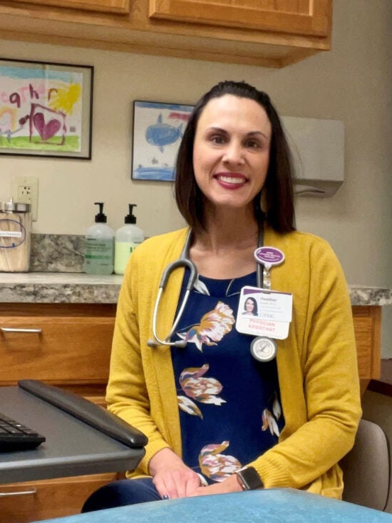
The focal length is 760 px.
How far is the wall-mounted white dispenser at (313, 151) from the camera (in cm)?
261.5
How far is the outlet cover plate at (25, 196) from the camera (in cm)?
237.9
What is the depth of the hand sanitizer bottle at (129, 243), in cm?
236.1
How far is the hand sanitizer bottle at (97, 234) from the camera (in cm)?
235.7
